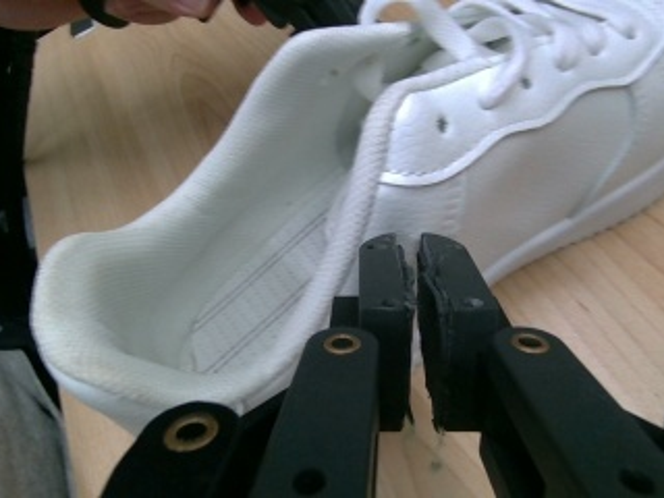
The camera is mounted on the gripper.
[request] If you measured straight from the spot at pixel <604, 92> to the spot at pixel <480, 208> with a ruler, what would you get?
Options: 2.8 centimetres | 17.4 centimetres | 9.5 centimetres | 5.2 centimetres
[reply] 5.2 centimetres
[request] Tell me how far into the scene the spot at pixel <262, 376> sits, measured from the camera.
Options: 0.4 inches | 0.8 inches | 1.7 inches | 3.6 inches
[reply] 3.6 inches
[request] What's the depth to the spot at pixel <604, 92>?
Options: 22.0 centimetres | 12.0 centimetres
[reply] 12.0 centimetres
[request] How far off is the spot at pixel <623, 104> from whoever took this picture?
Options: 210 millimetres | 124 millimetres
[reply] 124 millimetres
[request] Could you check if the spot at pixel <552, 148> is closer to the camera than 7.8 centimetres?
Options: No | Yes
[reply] No
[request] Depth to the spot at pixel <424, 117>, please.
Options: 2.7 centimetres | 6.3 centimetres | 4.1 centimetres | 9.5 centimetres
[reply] 9.5 centimetres
